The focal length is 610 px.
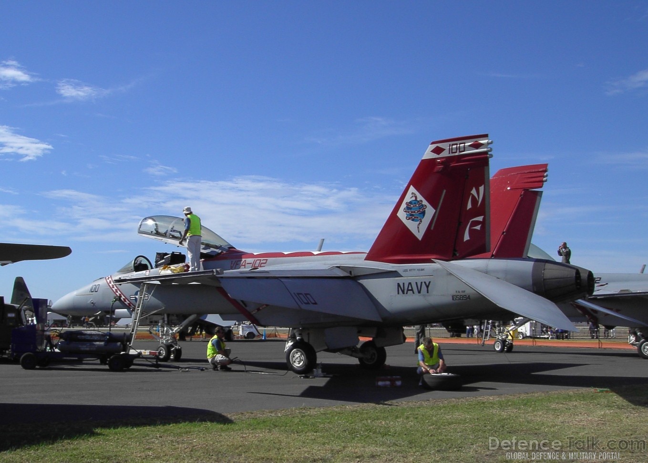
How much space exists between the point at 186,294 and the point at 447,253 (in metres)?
7.31

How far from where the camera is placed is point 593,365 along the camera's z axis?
16859 mm

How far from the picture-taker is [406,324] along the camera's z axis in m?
12.1

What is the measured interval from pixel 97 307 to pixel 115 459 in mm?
14095

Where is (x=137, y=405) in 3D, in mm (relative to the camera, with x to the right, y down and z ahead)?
(-2613, 2426, 8484)

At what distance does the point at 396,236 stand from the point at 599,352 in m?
16.5

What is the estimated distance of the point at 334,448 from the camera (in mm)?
5859

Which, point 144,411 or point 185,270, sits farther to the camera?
point 185,270

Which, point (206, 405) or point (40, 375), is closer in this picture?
point (206, 405)

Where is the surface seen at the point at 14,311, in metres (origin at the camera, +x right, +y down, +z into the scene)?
(-8.67, 2.23, 16.98)

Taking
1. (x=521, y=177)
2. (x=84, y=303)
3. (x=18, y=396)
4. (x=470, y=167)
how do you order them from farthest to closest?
(x=84, y=303)
(x=521, y=177)
(x=470, y=167)
(x=18, y=396)

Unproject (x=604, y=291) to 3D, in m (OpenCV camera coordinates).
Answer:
(9.64, 2.05, 20.88)

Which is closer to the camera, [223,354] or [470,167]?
[470,167]

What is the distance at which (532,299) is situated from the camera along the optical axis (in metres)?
9.23

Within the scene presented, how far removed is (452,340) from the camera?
36188 mm

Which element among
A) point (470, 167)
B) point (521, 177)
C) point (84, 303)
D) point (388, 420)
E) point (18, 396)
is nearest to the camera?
point (388, 420)

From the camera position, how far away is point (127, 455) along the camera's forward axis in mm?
5441

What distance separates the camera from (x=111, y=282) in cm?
1791

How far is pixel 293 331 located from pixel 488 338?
26.2 metres

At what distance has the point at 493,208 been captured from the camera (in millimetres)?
14164

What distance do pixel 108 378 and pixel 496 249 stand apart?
8634 millimetres

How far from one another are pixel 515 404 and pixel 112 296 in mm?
12985

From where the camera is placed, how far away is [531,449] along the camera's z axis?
19.6 ft
